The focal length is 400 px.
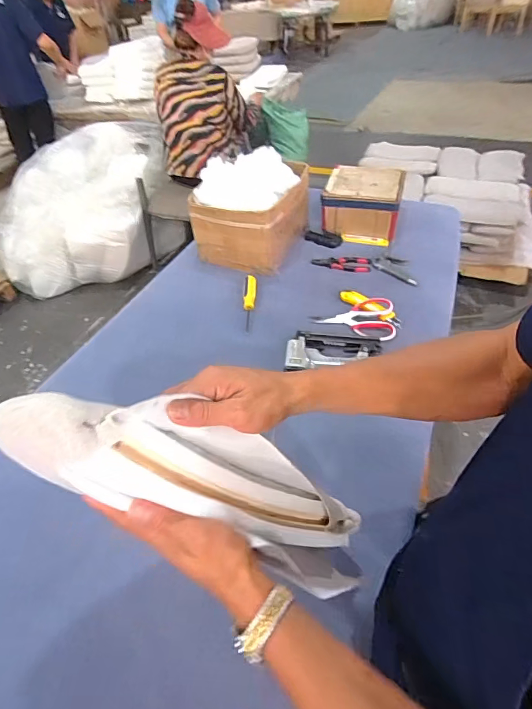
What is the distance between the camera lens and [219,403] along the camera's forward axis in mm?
350

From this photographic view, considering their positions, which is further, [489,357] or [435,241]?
[435,241]

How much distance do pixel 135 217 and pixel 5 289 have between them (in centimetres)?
89.6

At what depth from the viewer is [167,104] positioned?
1831 mm

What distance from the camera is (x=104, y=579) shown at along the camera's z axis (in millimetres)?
651

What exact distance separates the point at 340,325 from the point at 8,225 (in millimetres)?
2169

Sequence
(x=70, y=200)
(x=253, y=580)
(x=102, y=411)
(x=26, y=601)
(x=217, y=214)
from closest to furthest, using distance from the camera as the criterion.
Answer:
(x=102, y=411), (x=253, y=580), (x=26, y=601), (x=217, y=214), (x=70, y=200)

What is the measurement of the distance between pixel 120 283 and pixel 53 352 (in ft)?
1.93

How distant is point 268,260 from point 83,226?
4.507 ft

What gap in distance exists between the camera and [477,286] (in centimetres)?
203.3

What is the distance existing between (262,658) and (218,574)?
6.6 centimetres

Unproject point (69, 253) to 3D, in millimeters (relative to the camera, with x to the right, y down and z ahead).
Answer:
(-1081, -576, 2092)

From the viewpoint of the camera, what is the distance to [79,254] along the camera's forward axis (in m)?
2.10

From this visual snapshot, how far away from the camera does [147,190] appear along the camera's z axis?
2254 mm

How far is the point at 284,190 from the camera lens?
0.99 metres

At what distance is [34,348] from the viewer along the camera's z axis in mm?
2006

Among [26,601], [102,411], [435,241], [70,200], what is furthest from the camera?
[70,200]

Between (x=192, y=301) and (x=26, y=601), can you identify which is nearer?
(x=26, y=601)

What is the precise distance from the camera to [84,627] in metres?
0.61

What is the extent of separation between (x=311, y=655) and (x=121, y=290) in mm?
2320

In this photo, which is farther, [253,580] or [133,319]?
[133,319]

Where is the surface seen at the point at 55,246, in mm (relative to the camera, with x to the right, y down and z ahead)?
(-1134, -603, 2047)

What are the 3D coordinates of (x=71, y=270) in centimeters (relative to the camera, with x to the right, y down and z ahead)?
(-110.6, -50.1, 218.7)
